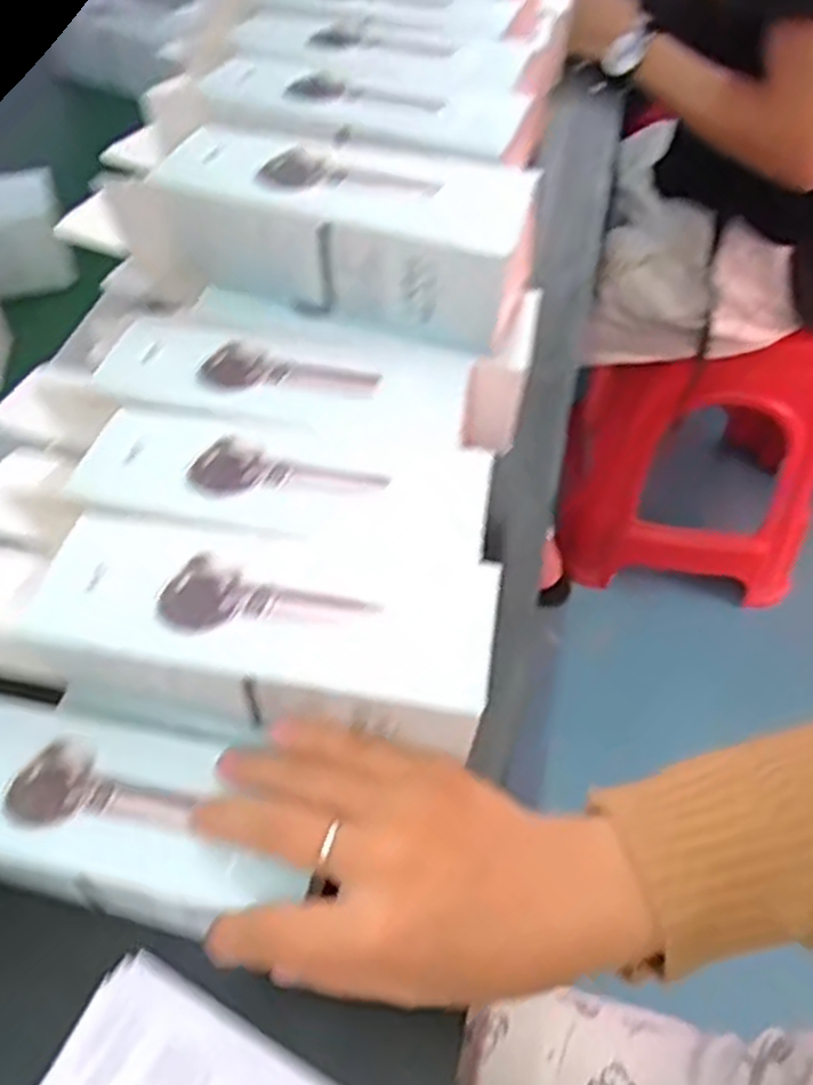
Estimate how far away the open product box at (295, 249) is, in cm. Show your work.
Edges: (107, 202), (529, 264)
Physical size ≈ 19.9 cm
Size in the image = √((529 − 107)² + (264 − 202)²) = 427 px
Focal length ≈ 850 px
Distance from the camera = focal length × physical size / size in the image = 850 × 19.9 / 427 = 39.6 cm
